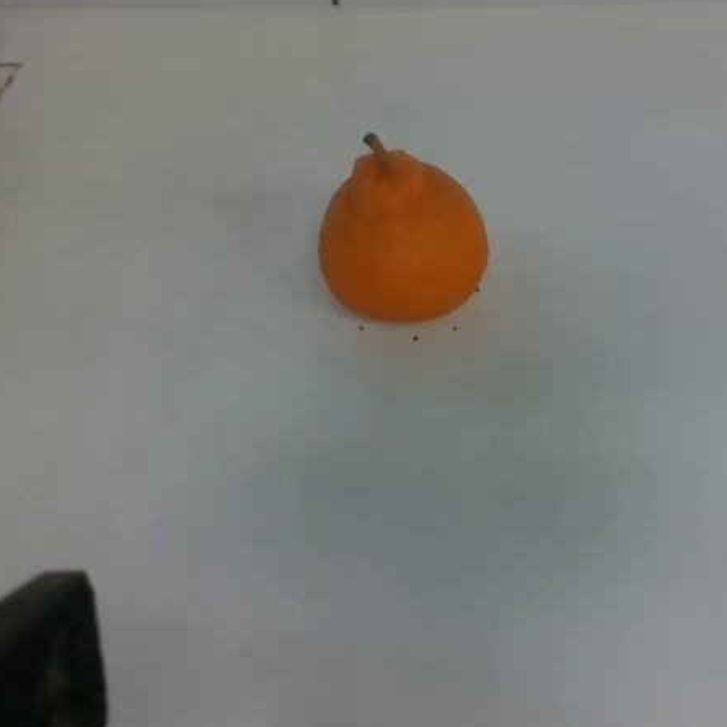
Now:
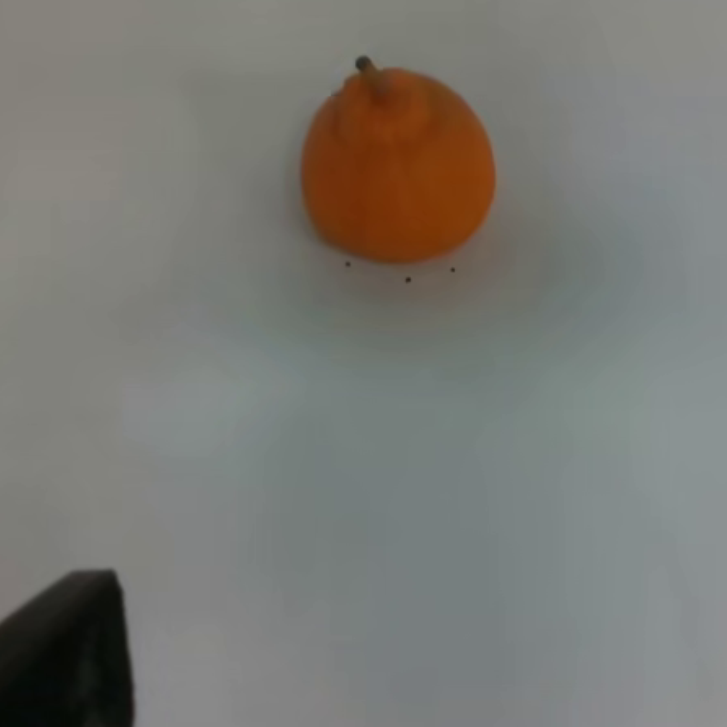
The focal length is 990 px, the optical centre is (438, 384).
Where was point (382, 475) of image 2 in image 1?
[397, 491]
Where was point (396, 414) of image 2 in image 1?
[409, 442]
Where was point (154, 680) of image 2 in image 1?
[188, 673]
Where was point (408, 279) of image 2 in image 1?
[415, 338]
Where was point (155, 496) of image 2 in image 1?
[190, 517]
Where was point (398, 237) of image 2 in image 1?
[405, 293]
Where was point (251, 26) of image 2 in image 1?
[274, 154]
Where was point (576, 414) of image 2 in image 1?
[573, 435]
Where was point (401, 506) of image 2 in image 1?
[416, 516]
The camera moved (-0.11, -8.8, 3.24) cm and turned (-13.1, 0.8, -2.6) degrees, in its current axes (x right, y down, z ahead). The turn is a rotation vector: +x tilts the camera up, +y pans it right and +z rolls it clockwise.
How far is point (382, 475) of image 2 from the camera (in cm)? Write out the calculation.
Match in image 1: (397, 491)
Lens distortion: small
Corrected for the turn = (397, 491) rotated by (13.1, -0.8, 2.6) degrees = (383, 261)
Disparity in y = 261 - 475 = -214 px
Pixels from centre = 261 - 384 = -123 px
Depth = (focal length · move down - pixels from centre · move ahead) / disparity = (990 · (-8.8) - (-123) · 3.24) / (-214) = (-8712 - (-398.52)) / (-214) = -8313.48 / (-214) = 38.8 cm
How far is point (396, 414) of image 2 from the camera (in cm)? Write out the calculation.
Match in image 1: (409, 442)
Lens distortion: small
Corrected for the turn = (409, 442) rotated by (13.1, -0.8, 2.6) degrees = (397, 212)
Disparity in y = 212 - 414 = -202 px
Pixels from centre = 212 - 384 = -172 px
Depth = (focal length · move down - pixels from centre · move ahead) / disparity = (990 · (-8.8) - (-172) · 3.24) / (-202) = (-8712 - (-557.28)) / (-202) = -8154.72 / (-202) = 40.4 cm
